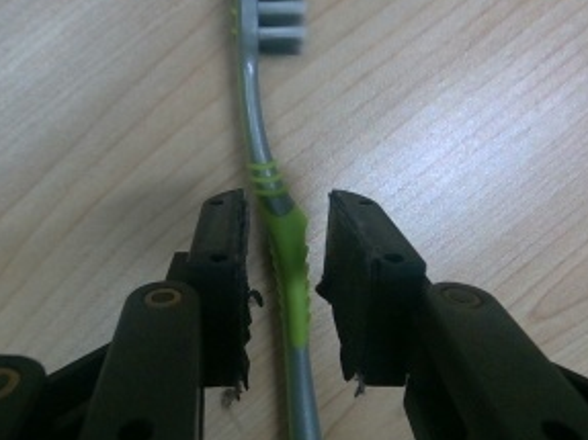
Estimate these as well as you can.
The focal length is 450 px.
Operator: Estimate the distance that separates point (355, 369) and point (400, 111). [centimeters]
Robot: 7
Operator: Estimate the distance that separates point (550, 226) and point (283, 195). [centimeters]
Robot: 8
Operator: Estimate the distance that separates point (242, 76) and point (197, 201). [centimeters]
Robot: 3
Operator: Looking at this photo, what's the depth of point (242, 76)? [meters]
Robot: 0.11
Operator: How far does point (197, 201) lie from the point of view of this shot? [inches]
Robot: 5
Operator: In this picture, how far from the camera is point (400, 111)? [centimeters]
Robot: 12
